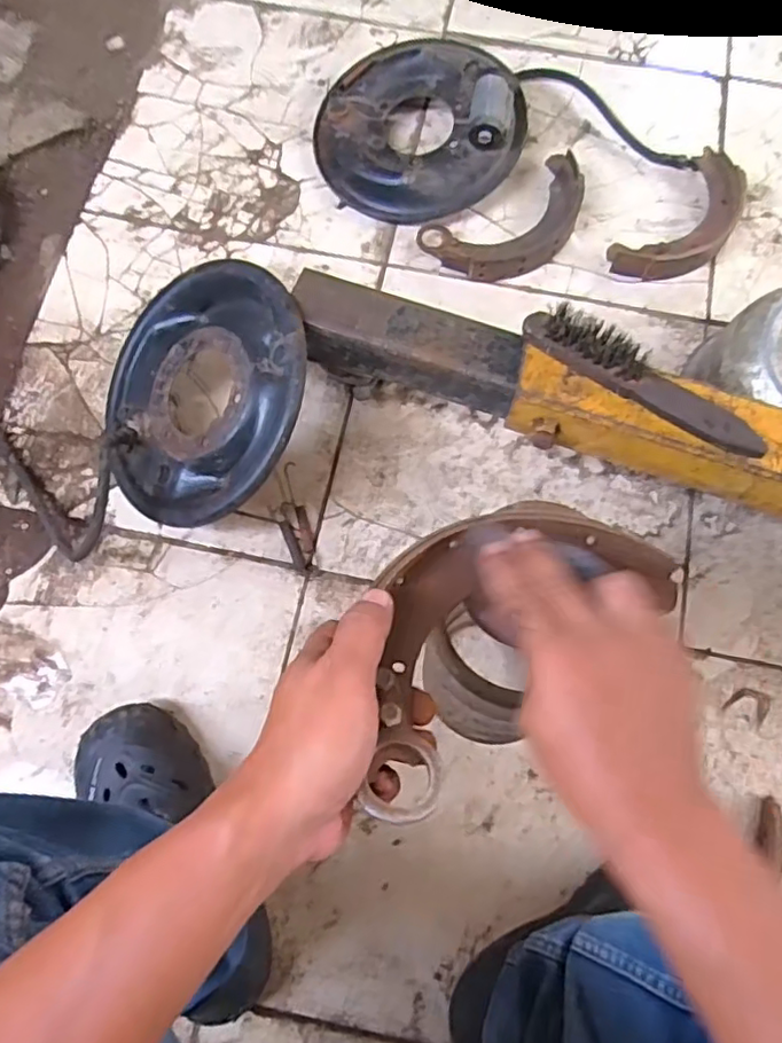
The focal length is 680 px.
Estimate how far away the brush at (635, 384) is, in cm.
59.8
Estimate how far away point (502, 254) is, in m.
0.837
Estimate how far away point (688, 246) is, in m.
0.837
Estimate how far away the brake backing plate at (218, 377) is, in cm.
69.9
